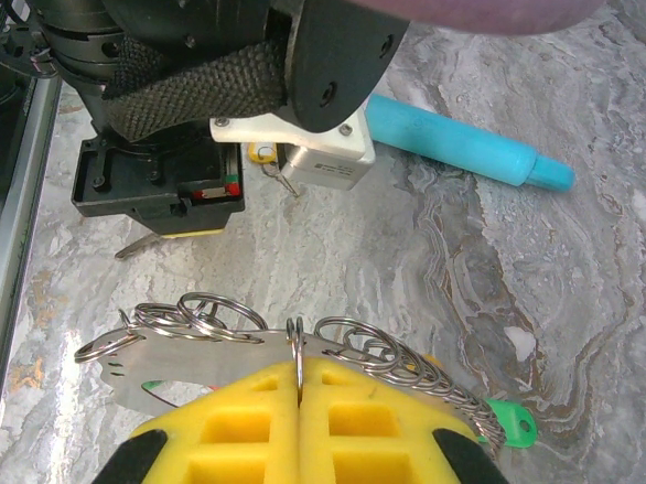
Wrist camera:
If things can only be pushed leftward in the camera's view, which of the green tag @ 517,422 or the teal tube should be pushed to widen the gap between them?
the teal tube

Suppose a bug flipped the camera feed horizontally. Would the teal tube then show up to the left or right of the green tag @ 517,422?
right

